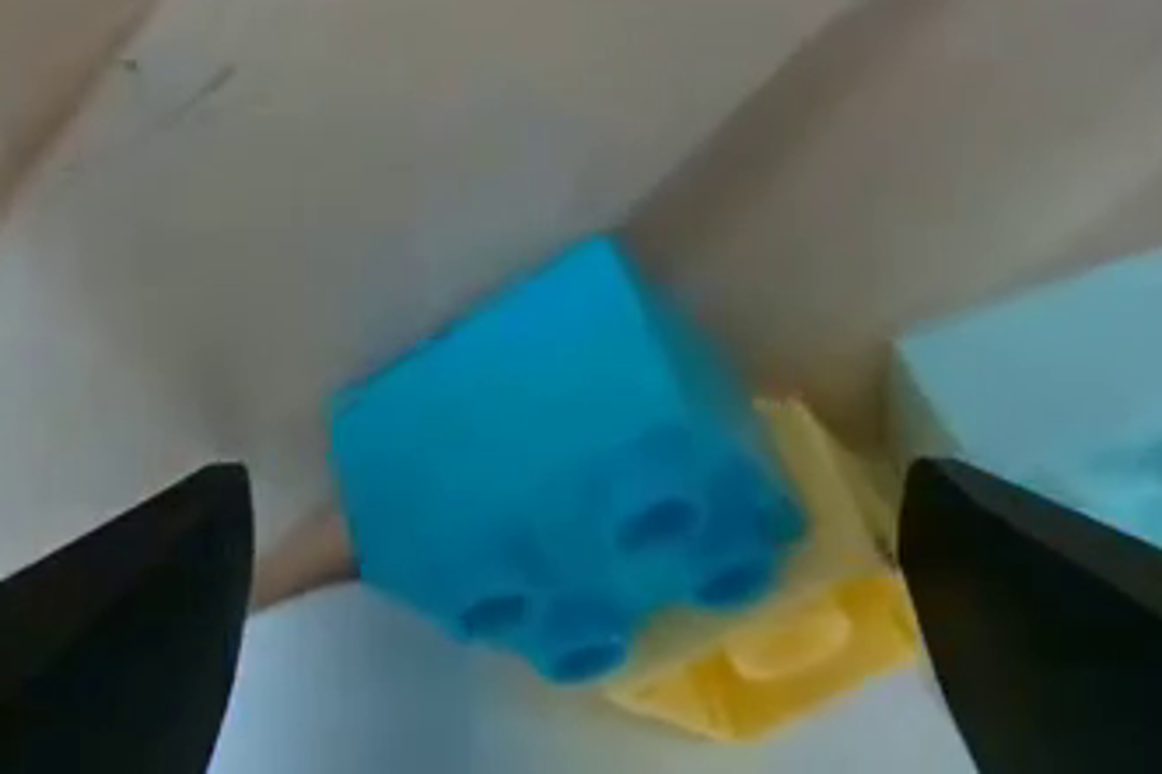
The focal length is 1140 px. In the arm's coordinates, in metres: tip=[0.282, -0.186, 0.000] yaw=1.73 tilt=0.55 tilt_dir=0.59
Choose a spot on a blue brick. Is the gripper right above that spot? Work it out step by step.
Blue brick: pixel (558, 502)
Going straight down, the gripper lands at: (587, 505)
Gap right in the picture ≈ -0.006 m
Gap up in the picture ≈ 0.017 m
Picture right, in the arm's axes = (cos(yaw), sin(yaw)) = (cos(1.73), sin(1.73)) = (-0.159, 0.987)
Picture up, in the arm's axes = (-sin(yaw), cos(yaw)) = (-0.987, -0.159)
Move = gap right · picture right + gap up · picture up = -0.006 · (-0.159, 0.987) + 0.017 · (-0.987, -0.159) = (-0.016, -0.009) m
Target = tip + move = (0.282, -0.186) + (-0.016, -0.009) = (0.266, -0.195) m
Distance to move = √((-0.016)² + (-0.009)²) = 0.018 m
Lined up (within 0.02 m)? 0.018 < 0.02, so yes
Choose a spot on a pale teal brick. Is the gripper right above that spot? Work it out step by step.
Pale teal brick: pixel (1093, 401)
Going straight down, the gripper lands at: (587, 505)
Gap right in the picture ≈ 0.051 m
Gap up in the picture ≈ 0.004 m
Picture right, in the arm's axes = (cos(yaw), sin(yaw)) = (cos(1.73), sin(1.73)) = (-0.159, 0.987)
Picture up, in the arm's axes = (-sin(yaw), cos(yaw)) = (-0.987, -0.159)
Move = gap right · picture right + gap up · picture up = 0.051 · (-0.159, 0.987) + 0.004 · (-0.987, -0.159) = (-0.012, 0.050) m
Target = tip + move = (0.282, -0.186) + (-0.012, 0.050) = (0.270, -0.136) m
Distance to move = √((-0.012)² + 0.050²) = 0.051 m
Lined up (within 0.02 m)? 0.051 ≥ 0.02, so no
